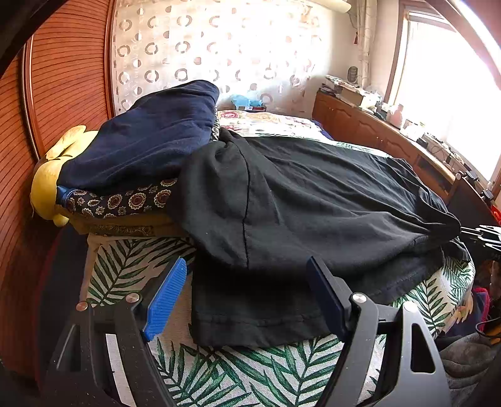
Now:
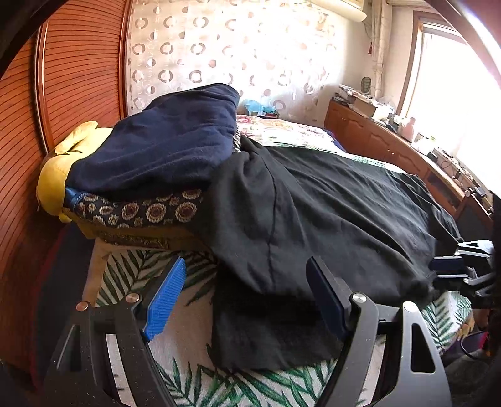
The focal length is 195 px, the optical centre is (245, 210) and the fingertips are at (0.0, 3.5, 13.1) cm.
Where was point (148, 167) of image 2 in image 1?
[129, 162]
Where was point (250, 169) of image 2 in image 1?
[223, 155]
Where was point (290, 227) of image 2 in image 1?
[265, 208]
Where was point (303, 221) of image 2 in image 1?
[279, 202]
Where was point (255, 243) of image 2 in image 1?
[228, 223]
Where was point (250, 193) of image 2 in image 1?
[221, 177]
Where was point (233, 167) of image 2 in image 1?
[204, 154]
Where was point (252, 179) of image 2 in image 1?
[225, 165]
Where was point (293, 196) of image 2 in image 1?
[268, 180]
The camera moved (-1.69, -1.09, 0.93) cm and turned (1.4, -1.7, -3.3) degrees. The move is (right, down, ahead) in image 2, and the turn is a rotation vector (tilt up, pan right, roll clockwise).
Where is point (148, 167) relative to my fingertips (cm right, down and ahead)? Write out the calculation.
Same point in image 1: (129, 162)
Lens distortion: too large to triangulate
Estimated depth ≈ 14.6 cm
Right of the camera ≈ -8.2 cm
Down from the camera ≈ -3.6 cm
From the fingertips = (right, down, depth) − fingertips = (-8.2, -3.6, 14.6) − (0.0, 3.5, 13.1) = (-8.2, -7.1, 1.5) cm
Would the fingertips close on that exact spot? no
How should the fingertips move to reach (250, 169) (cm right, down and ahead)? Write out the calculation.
Same point in image 1: (223, 155)
Lens distortion: small
Without the rotation = (223, 155) rotated by (-1.4, 1.7, 3.3) degrees = (232, 159)
Parallax in x = 232 − 250 = -18 px
Pixels from centre = 232 − 245 = -13 px
Depth = (focal length × move right − pixels from centre × move ahead) ÷ parallax = (195 × (-1.69) − (-13) × 0.93) ÷ (-18) = (-329.55 − (-12.09)) ÷ (-18) = -317.46 ÷ (-18) = 17.6 cm
Right of the camera ≈ 0.4 cm
Down from the camera ≈ -3.9 cm
From the fingertips = (right, down, depth) − fingertips = (0.4, -3.9, 17.6) − (0.0, 3.5, 13.1) = (0.4, -7.4, 4.5) cm
Would the fingertips close on that exact spot? no
